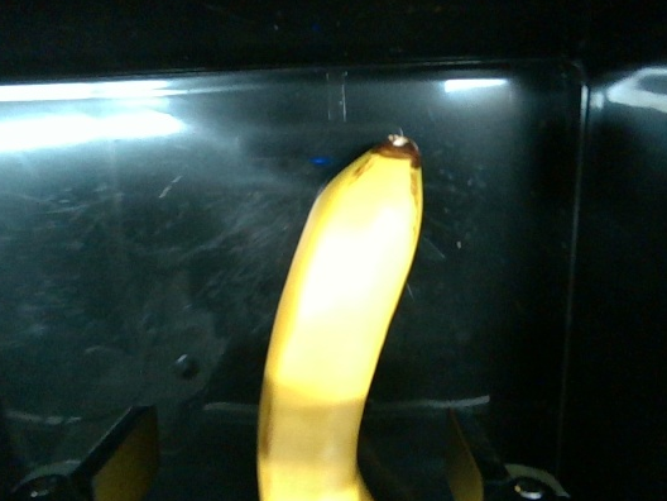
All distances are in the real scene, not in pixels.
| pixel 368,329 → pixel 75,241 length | 115 mm |
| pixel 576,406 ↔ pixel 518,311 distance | 43 mm |
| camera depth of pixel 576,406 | 183 mm |
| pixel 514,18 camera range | 150 mm |
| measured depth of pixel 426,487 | 197 mm |
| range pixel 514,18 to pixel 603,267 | 86 mm |
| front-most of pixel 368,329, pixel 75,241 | pixel 368,329 |
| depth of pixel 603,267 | 163 mm |
